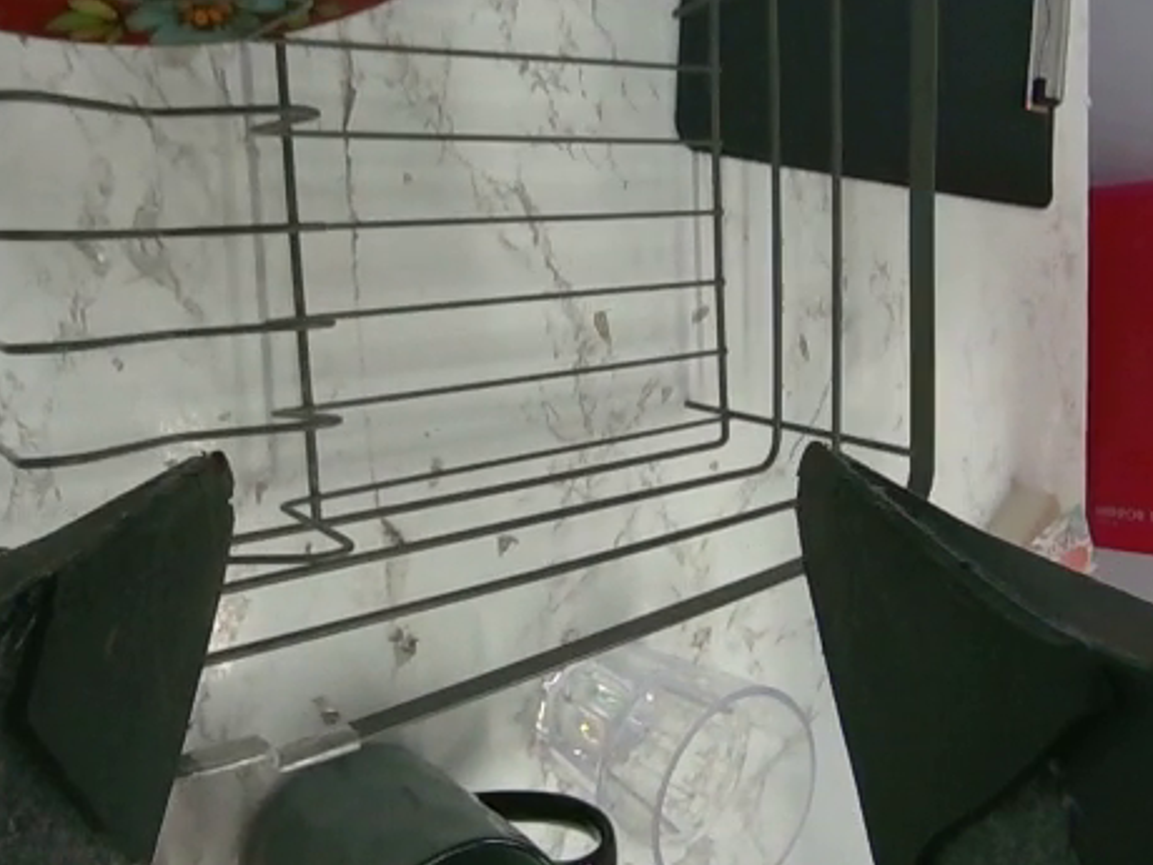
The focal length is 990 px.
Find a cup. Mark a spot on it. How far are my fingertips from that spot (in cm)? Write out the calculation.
Where the fingertips would meet: at (512, 478), depth ≈ 14.9 cm
Cup: at (372, 853), depth ≈ 30.2 cm
Ahead = object depth − fingertip depth = 30.2 − 14.9 = 15.3 cm
Right of the fingertips ≈ -4.5 cm
Down from the fingertips ≈ 13.5 cm
Distance = √(ahead² + right² + down²) = √(15.3² + (-4.5)² + 13.5²) = 20.9 cm
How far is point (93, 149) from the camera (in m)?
0.308
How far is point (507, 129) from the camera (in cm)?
39.0
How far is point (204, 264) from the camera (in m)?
0.329
